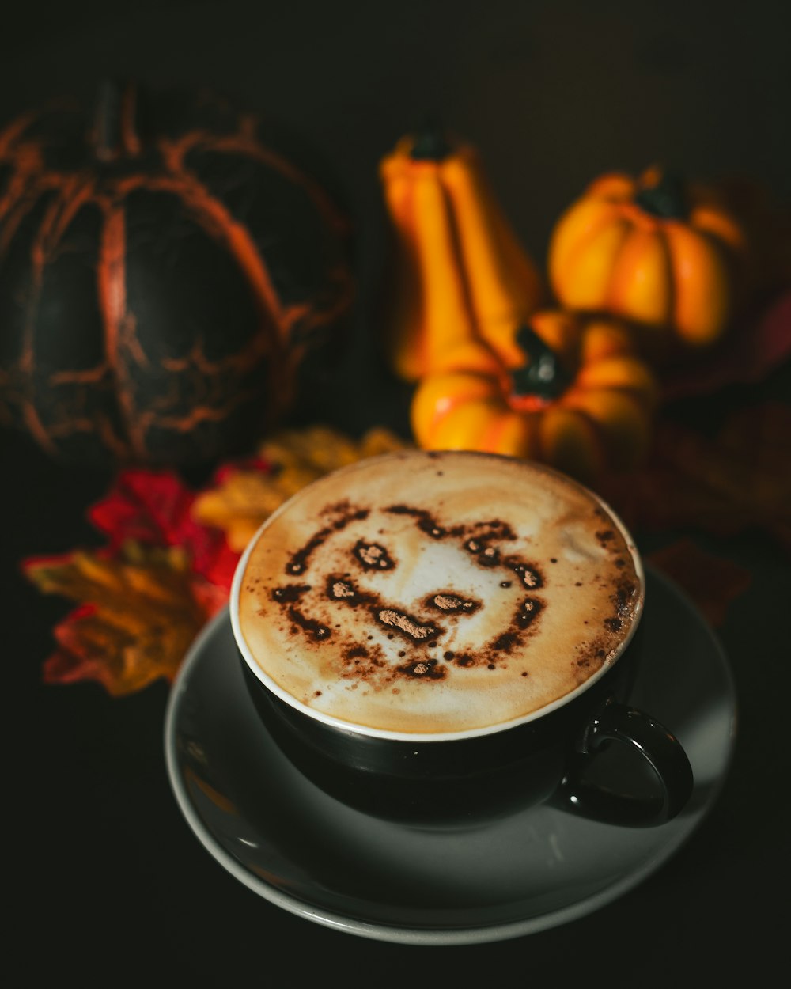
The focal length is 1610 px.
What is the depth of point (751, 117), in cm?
75.0
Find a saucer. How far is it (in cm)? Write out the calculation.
Pixel: (418, 861)
Edges: (189, 825), (723, 782)
Span in pixels = √((723 − 189)² + (825 − 782)²) = 536 px
Real span ≈ 13.6 cm
Distance = focal length × real span ÷ span in pixels = 1610 × 13.6 ÷ 536 = 40.9 cm
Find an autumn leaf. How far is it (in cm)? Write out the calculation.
Pixel: (279, 477)
Edges: (196, 521), (386, 430)
Span in pixels = √((386 − 196)² + (521 − 430)²) = 211 px
Real span ≈ 7.1 cm
Distance = focal length × real span ÷ span in pixels = 1610 × 7.1 ÷ 211 = 54.2 cm
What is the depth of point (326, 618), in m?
0.402
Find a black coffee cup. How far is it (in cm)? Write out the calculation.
Pixel: (491, 759)
Edges: (266, 727), (689, 767)
Span in pixels = √((689 − 266)² + (767 − 727)²) = 425 px
Real span ≈ 10.2 cm
Distance = focal length × real span ÷ span in pixels = 1610 × 10.2 ÷ 425 = 38.6 cm
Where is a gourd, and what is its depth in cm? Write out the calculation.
Pixel: (447, 254)
Edges: (433, 369), (439, 131)
Span in pixels = √((439 − 433)² + (369 − 131)²) = 238 px
Real span ≈ 8.5 cm
Distance = focal length × real span ÷ span in pixels = 1610 × 8.5 ÷ 238 = 57.5 cm
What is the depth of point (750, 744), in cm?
45.4
